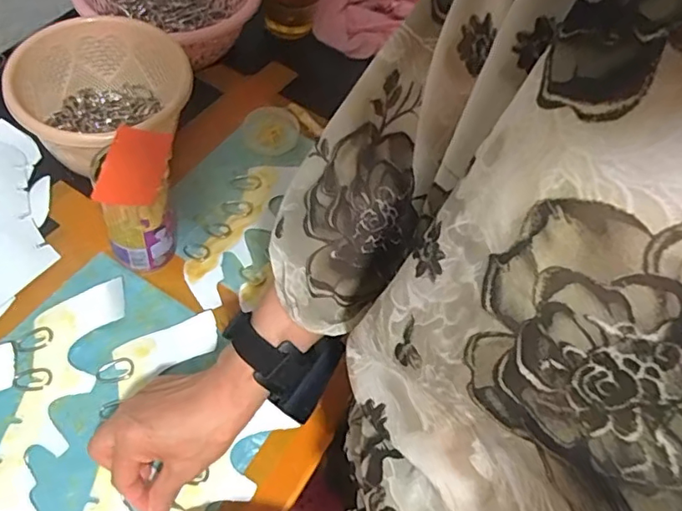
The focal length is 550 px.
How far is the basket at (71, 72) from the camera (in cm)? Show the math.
Endpoints: (23, 129), (173, 39)
Physical span: about 18.2 cm
Span in pixels = sqrt((173 - 23)^2 + (129 - 39)^2) = 175 px
Depth = focal length * physical span / span in pixels = 550 * 18.2 / 175 = 57.2 cm
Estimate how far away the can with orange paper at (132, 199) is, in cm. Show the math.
Endpoints: (131, 127), (134, 271)
Physical span: about 13.2 cm
Span in pixels = sqrt((134 - 131)^2 + (271 - 127)^2) = 144 px
Depth = focal length * physical span / span in pixels = 550 * 13.2 / 144 = 50.4 cm
